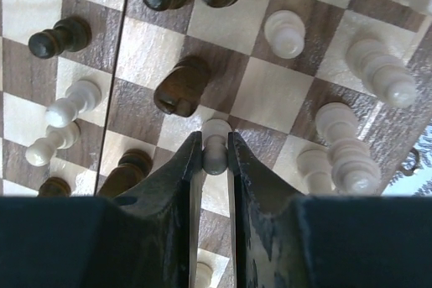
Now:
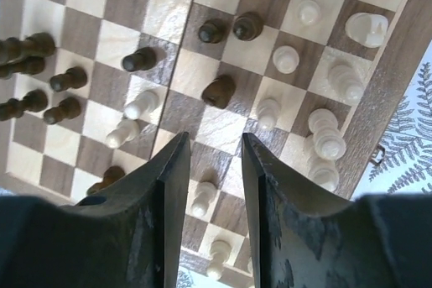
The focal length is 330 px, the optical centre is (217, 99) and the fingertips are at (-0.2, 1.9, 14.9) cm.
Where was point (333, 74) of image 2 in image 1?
[356, 54]
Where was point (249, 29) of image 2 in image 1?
out of view
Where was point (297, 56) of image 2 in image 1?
[302, 28]
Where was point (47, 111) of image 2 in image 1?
out of view
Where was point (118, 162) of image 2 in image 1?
[58, 173]
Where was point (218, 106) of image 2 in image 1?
[181, 112]
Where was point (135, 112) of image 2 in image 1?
[61, 118]
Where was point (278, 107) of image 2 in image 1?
[273, 100]
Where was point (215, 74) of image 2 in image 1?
[179, 54]
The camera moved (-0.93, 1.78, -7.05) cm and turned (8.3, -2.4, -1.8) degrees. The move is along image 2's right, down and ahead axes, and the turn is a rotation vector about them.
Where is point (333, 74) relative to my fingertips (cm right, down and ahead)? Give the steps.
In image 1: (356, 54)
Lens distortion: small
Corrected for the turn = (356, 54) rotated by (-8.3, 2.4, 1.8) degrees = (372, 106)
Disparity in x = 372 - 333 = 39 px
Pixels from centre = 372 - 217 = 155 px
Depth = (focal length · move right - pixels from centre · move ahead) / disparity = (330 · (-0.93) - 155 · (-7.05)) / 39 = (-306.9 - (-1092.75)) / 39 = 785.85 / 39 = 20.2 cm
Right of the camera = (x - centre x) · depth / focal length = (333 - 217) · 20.2 / 330 = 7.1 cm
Down from the camera = (y - centre y) · depth / focal length = (74 - 99) · 20.2 / 330 = -1.5 cm
From the fingertips = (right, down, depth) - fingertips = (7.1, -1.5, 20.2) - (-0.2, 1.9, 14.9) = (7.3, -3.4, 5.3) cm
Between the fingers? no
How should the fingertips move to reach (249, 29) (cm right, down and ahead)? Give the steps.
In image 1: out of view, so can't triangulate
Depth by eye ≈ 17.0 cm
Right of the camera = (x - centre x) · depth / focal length = (249 - 217) · 17.0 / 330 = 1.6 cm
Down from the camera = (y - centre y) · depth / focal length = (29 - 99) · 17.0 / 330 = -3.6 cm
From the fingertips = (right, down, depth) - fingertips = (1.6, -3.6, 17.0) - (-0.2, 1.9, 14.9) = (1.8, -5.5, 2.1) cm
Between the fingers? no
